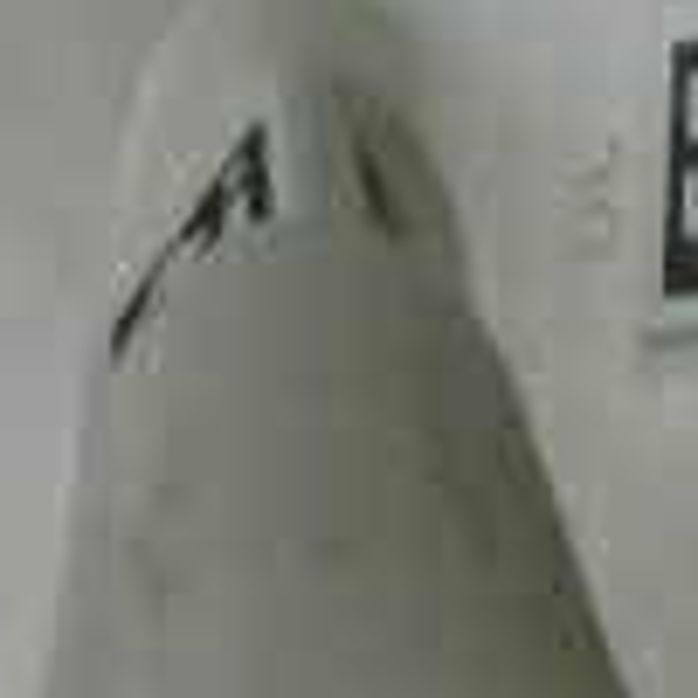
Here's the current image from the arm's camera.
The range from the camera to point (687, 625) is 16.9 centimetres.
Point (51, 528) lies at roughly 15.4 centimetres from the camera.
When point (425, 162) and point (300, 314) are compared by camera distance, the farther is point (425, 162).
